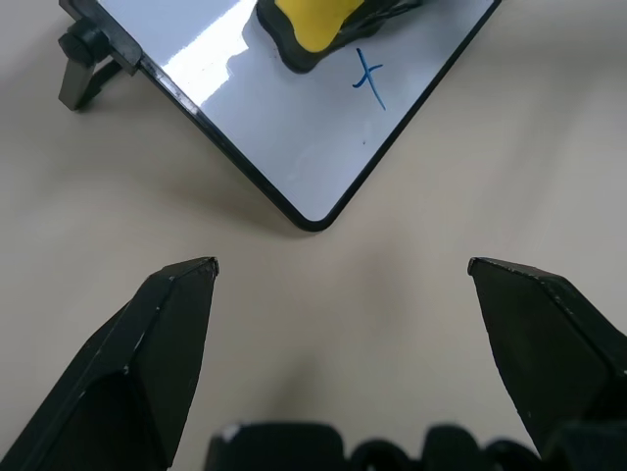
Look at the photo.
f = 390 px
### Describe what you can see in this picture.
Two dark gripper fingers reach over a pale surface towards the corner of a dark-framed, glossy white board with a blue mark on it and a yellow and black object at the top edge of the view.

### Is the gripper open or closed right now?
The gripper is open, with its two fingers spread wide apart.

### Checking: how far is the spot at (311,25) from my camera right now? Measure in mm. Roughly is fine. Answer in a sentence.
From the viewpoint of this photo, the spot at (311,25) is 154 mm away.

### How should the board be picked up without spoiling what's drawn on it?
Hold it by its dark frame and keep off the blue mark, which might smear.

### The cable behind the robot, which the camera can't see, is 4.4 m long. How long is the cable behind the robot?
The cable is 4.4 m long.

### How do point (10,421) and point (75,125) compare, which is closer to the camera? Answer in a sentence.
Comparing point (10,421) and point (75,125), the smaller distance from the camera belongs to point (10,421).

